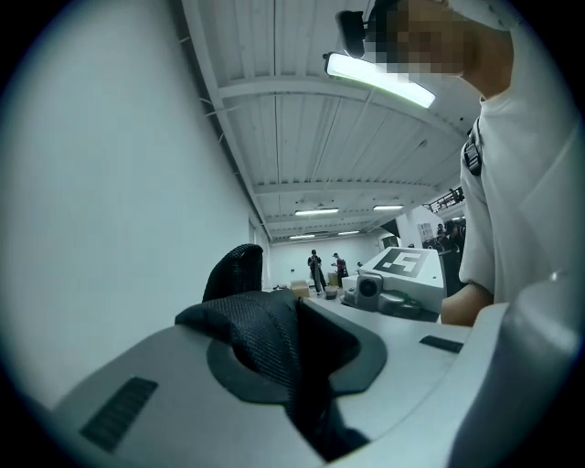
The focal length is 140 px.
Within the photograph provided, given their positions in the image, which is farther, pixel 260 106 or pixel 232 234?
pixel 232 234

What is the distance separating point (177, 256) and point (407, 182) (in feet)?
16.868

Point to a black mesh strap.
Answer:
(260, 324)

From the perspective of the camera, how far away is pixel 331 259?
5086mm

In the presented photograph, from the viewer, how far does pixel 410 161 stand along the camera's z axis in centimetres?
240.7

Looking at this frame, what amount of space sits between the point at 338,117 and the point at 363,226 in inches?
173.86

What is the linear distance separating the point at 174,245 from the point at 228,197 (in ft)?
4.322

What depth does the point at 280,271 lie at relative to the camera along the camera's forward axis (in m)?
4.854

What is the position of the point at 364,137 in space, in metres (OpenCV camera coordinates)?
(1.222, -1.610, 1.899)

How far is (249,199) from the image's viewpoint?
3472mm

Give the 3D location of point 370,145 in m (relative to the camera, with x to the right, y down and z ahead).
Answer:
(1.440, -1.593, 2.075)

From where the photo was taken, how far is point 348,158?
2420 mm

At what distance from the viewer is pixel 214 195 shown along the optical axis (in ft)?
4.812

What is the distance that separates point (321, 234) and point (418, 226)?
3.660 metres

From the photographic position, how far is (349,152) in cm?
224.7

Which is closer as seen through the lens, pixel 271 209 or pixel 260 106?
pixel 260 106

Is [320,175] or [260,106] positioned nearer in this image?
[260,106]

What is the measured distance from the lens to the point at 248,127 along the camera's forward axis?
5.306 feet
